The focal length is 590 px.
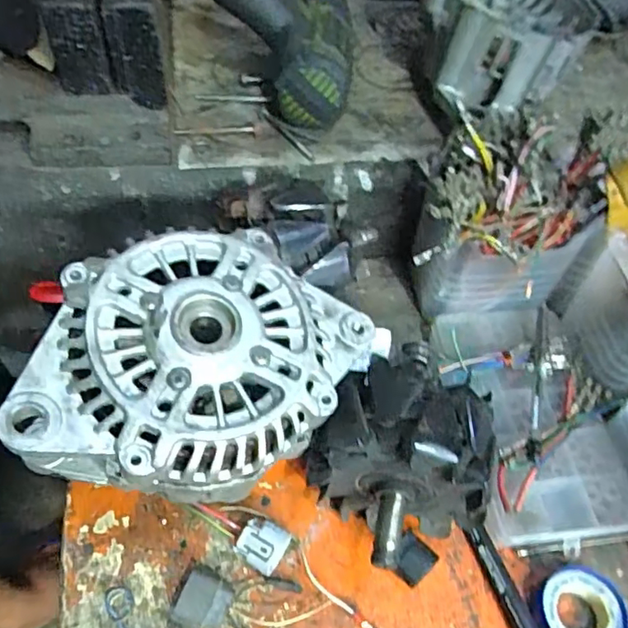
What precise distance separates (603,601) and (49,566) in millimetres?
658

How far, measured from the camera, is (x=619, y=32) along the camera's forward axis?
0.580 m

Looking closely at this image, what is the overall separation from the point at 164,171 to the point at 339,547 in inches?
11.57

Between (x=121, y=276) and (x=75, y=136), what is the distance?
19.3cm

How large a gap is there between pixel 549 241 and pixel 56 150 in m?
0.350

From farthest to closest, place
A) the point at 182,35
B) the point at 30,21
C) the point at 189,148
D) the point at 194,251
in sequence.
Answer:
the point at 182,35 → the point at 189,148 → the point at 30,21 → the point at 194,251

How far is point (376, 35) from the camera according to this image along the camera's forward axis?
22.60 inches

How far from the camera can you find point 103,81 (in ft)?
1.400

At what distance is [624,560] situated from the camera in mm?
355

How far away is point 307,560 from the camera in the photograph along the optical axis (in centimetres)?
33.9

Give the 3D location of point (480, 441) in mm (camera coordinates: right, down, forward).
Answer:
(90, 71, 315)

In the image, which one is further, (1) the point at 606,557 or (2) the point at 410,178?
(2) the point at 410,178

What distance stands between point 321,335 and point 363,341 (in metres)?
0.029

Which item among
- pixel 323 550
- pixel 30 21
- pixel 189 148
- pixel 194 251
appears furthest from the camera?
pixel 189 148

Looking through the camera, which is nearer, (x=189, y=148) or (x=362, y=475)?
(x=362, y=475)

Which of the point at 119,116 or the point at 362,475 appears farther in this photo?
the point at 119,116

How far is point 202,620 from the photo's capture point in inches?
12.00

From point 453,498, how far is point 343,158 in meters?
0.270

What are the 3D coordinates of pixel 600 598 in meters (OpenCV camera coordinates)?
(0.170, 0.170, 0.331)

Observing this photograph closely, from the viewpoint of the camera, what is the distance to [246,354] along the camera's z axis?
0.284 m

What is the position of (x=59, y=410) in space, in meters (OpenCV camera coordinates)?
(-0.119, 0.046, 0.266)

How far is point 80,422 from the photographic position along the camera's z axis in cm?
26.6

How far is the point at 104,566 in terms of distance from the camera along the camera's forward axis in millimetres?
332
